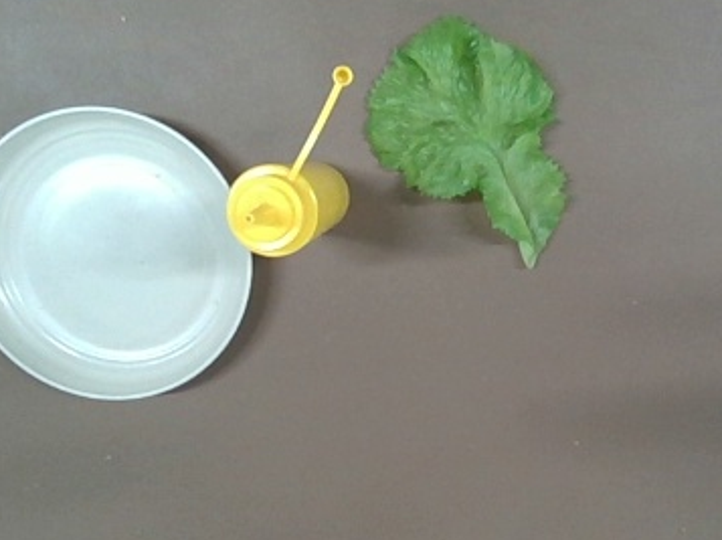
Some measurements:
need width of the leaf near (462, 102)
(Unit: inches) 5.5 inches
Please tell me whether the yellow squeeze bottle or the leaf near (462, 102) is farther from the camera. The leaf
